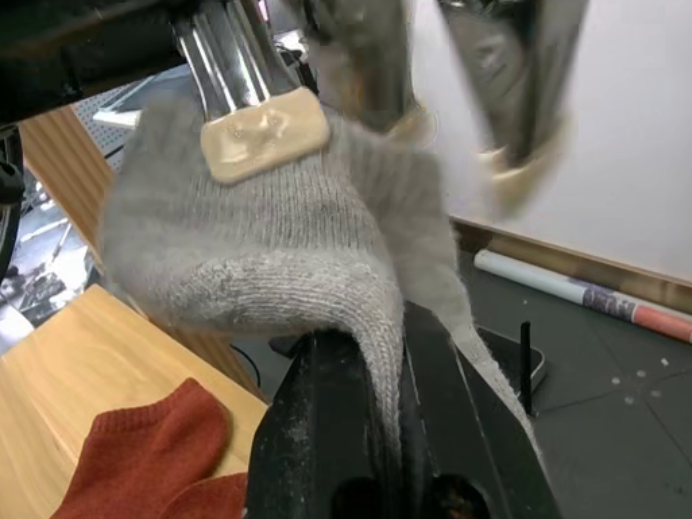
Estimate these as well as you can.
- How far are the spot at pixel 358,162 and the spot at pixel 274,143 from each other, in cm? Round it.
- Around 2 cm.
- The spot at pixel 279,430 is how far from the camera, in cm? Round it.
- Around 6 cm.
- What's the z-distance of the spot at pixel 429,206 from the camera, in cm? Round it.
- Around 12 cm.
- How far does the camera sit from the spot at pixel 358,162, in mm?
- Around 101 mm.
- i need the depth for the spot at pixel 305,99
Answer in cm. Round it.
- Around 9 cm.
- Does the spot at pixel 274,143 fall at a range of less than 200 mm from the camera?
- Yep.
